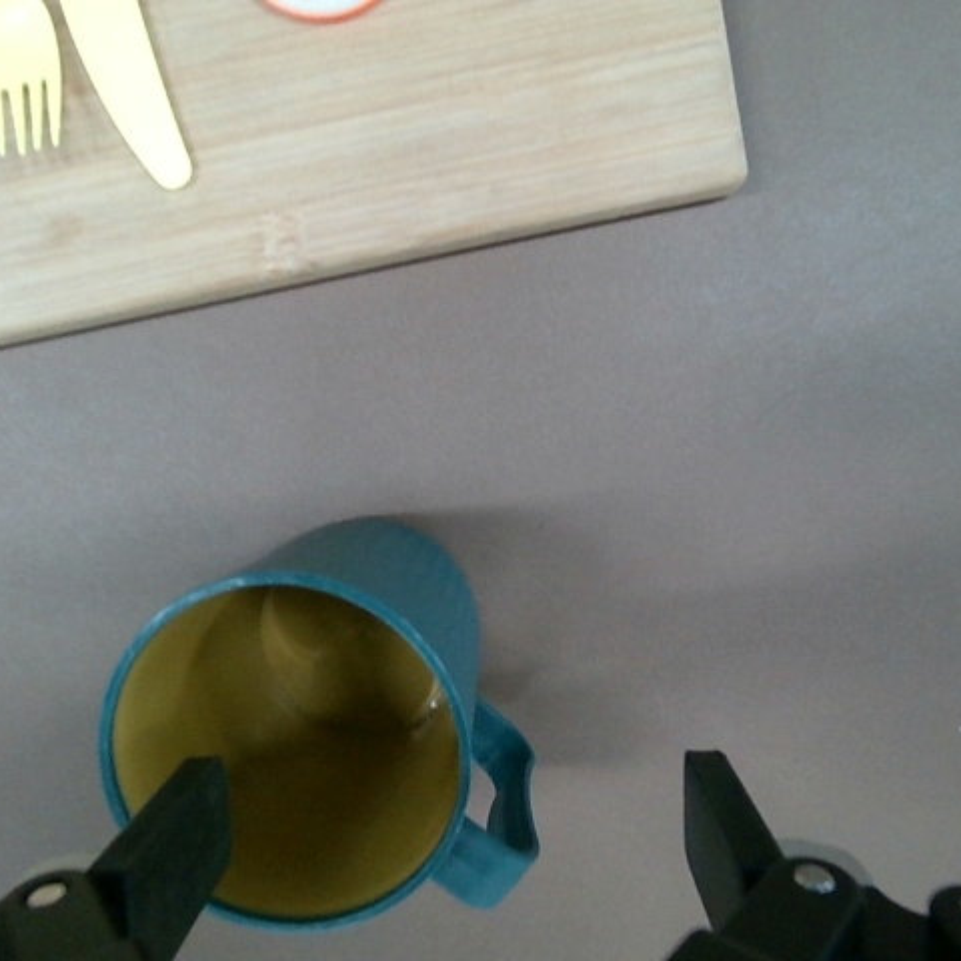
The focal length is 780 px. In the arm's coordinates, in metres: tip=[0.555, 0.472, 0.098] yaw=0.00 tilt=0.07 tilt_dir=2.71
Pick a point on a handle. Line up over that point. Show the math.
Handle: at (491, 855)
Where the gripper would land: (457, 763)
Offset right in the picture ≈ 0.006 m
Offset up in the picture ≈ -0.028 m
Picture right, in the arm's axes = (cos(yaw), sin(yaw)) = (cos(0.00), sin(0.00)) = (1.000, 0.000)
Picture up, in the arm's axes = (-sin(yaw), cos(yaw)) = (0.000, 1.000)
Move = offset right × picture right + offset up × picture up = 0.006 × (1.000, 0.000) + (-0.028) × (0.000, 1.000) = (0.006, -0.028) m
Goal = tip + move = (0.555, 0.472) + (0.006, -0.028) = (0.561, 0.444) m
Length of the move = √(0.006² + (-0.028)²) = 0.029 m
Lined up before the move (within 0.02 m)? 0.029 ≥ 0.02, so no
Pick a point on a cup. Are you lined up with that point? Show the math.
Cup: at (323, 669)
Where the gripper would land: (457, 763)
Offset right in the picture ≈ -0.056 m
Offset up in the picture ≈ -0.011 m, ignoring height (the point only appears above the landing spot because of the viewpoint)
Picture right, in the arm's axes = (cos(yaw), sin(yaw)) = (cos(0.00), sin(0.00)) = (1.000, 0.000)
Picture up, in the arm's axes = (-sin(yaw), cos(yaw)) = (0.000, 1.000)
Move = offset right × picture right + offset up × picture up = -0.056 × (1.000, 0.000) + (-0.011) × (0.000, 1.000) = (-0.056, -0.011) m
Goal = tip + move = (0.555, 0.472) + (-0.056, -0.011) = (0.499, 0.461) m
Length of the move = √((-0.056)² + (-0.011)²) = 0.057 m
Lined up (within 0.02 m)? 0.057 ≥ 0.02, so no
